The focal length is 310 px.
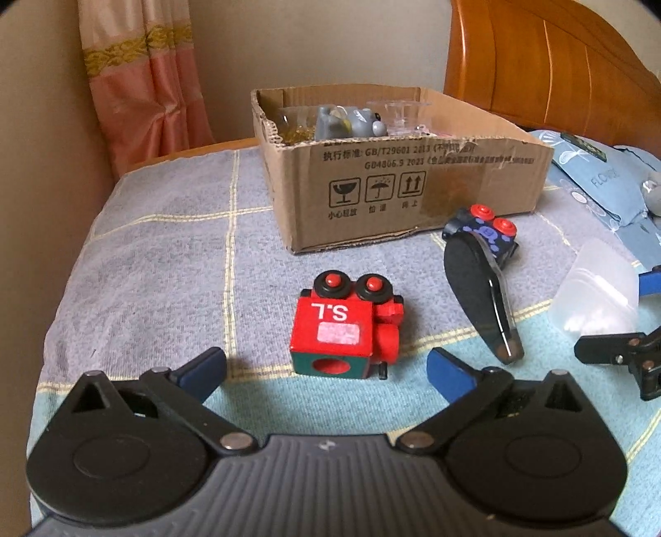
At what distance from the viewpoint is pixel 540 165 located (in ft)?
0.70

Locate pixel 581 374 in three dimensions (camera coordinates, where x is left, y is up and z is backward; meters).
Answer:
(-0.158, -0.060, -0.134)

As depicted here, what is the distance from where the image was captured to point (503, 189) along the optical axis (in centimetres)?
22.1

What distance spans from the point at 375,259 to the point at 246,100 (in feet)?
2.63

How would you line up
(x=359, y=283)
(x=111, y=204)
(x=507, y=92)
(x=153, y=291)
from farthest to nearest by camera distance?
(x=507, y=92) → (x=111, y=204) → (x=153, y=291) → (x=359, y=283)

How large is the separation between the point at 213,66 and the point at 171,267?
0.79 metres

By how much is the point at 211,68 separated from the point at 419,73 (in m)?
0.63

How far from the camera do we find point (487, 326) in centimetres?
14.6

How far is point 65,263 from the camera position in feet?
1.27

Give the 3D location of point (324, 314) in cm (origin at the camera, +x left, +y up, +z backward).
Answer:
(0.1, -1.7, -13.8)

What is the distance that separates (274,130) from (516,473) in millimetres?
196

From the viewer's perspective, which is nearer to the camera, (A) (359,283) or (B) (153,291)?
(A) (359,283)

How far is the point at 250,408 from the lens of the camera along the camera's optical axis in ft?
0.43

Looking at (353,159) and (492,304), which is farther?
(353,159)

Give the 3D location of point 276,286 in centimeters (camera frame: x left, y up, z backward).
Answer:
(3.1, -0.6, -18.7)

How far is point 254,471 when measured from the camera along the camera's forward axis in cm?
4.9

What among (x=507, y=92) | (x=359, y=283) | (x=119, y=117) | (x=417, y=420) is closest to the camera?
(x=417, y=420)

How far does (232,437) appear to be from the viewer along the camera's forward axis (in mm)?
61

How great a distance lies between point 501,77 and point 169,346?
96.6cm

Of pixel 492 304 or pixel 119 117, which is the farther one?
pixel 119 117

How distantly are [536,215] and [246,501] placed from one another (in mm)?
333

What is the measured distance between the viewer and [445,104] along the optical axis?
1.123 feet

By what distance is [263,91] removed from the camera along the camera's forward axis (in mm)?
324
